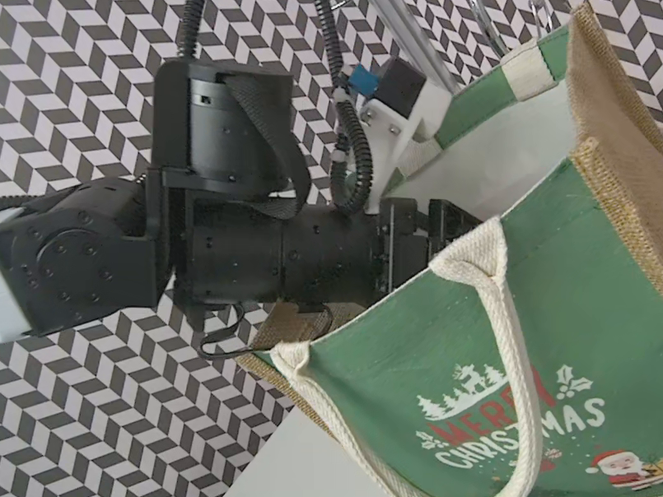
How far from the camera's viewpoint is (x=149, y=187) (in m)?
0.301

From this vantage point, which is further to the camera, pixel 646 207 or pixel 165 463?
pixel 165 463

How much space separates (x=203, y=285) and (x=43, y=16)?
0.508m

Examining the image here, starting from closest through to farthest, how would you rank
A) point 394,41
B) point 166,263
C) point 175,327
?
point 166,263 < point 175,327 < point 394,41

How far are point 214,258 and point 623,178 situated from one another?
20.8 centimetres

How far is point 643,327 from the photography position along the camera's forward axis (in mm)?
252

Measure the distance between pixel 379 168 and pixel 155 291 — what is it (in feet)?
0.484

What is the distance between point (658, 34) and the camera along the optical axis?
0.555 meters

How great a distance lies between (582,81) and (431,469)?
0.225 m

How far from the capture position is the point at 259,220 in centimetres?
31.5

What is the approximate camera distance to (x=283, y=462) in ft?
2.212

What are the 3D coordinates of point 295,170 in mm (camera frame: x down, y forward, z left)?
(-39, 298, 17)

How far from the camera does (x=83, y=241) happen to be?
27.8 cm

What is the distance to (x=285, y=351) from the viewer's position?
0.979ft

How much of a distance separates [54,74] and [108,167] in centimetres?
11.5

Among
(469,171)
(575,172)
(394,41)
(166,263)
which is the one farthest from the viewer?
(394,41)

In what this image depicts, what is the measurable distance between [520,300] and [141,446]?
636mm

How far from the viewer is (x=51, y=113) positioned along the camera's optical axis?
2.199ft

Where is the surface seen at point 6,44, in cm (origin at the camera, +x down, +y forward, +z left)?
(-21.6, 64.4, 36.4)

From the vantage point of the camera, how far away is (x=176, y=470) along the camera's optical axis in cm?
77.0

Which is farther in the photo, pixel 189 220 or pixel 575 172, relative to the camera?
pixel 189 220

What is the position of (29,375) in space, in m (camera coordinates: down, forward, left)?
(0.142, 0.682, 0.356)

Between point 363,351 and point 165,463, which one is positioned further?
point 165,463
